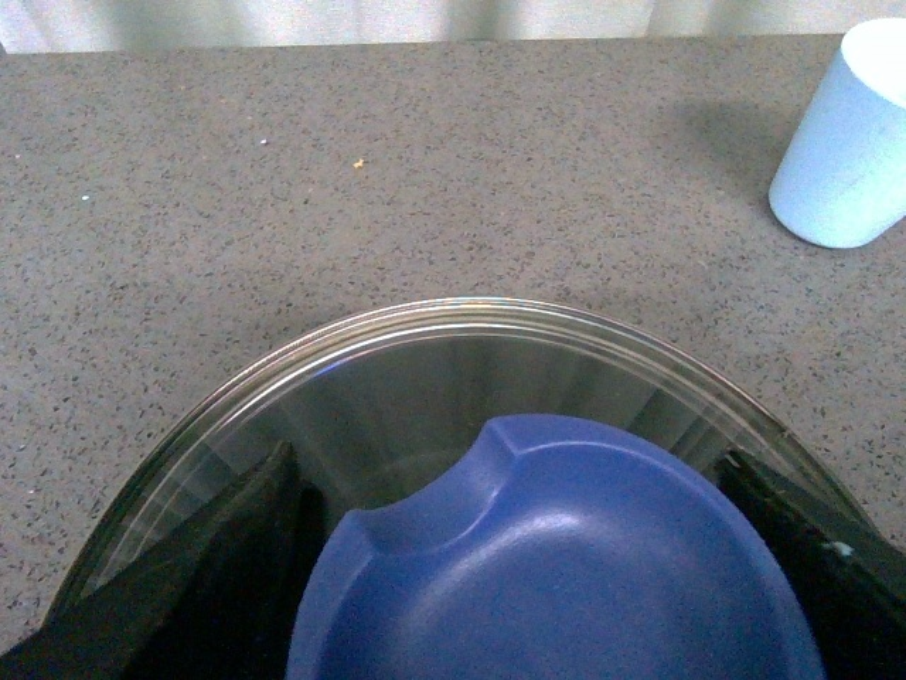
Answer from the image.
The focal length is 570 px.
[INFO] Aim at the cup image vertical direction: up
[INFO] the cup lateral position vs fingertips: 16.4 centimeters right
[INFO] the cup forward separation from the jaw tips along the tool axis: 17.6 centimeters
